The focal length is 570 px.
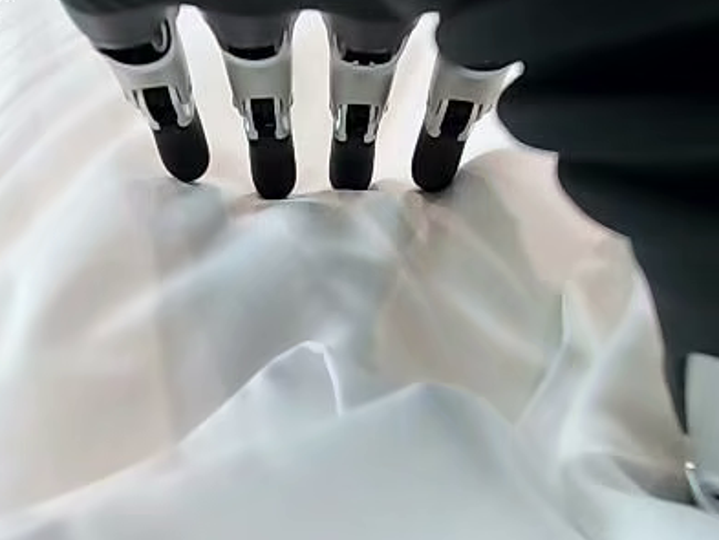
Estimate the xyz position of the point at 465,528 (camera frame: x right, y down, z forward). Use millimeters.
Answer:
(18, 43, 92)

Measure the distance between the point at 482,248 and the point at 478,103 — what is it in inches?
1.34

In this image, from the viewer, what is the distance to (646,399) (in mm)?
100

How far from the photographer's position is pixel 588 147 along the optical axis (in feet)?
0.211

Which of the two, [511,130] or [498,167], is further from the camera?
[498,167]

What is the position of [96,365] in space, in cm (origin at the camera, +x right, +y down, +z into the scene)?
(-5.7, 2.1, 12.1)

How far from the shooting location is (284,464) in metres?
0.101

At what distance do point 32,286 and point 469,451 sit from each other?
108mm

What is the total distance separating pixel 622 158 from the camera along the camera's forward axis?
0.212ft

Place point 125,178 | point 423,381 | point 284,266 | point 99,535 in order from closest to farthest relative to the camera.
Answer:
point 99,535 < point 423,381 < point 284,266 < point 125,178

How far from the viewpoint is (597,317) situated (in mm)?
120

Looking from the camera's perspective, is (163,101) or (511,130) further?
(163,101)

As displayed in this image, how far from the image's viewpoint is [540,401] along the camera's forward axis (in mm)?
110

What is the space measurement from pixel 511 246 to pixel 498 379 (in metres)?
0.040

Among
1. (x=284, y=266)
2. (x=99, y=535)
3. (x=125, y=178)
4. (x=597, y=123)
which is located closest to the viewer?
(x=597, y=123)

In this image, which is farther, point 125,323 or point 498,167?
point 498,167

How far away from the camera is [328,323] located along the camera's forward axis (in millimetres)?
126

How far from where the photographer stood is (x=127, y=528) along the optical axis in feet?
0.308

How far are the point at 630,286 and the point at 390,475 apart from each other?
0.065m

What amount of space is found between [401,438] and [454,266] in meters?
0.051

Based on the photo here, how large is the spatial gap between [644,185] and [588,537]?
0.057 meters

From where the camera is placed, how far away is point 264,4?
80mm

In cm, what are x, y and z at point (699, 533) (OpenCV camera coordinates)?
(5.1, 4.0, 8.4)
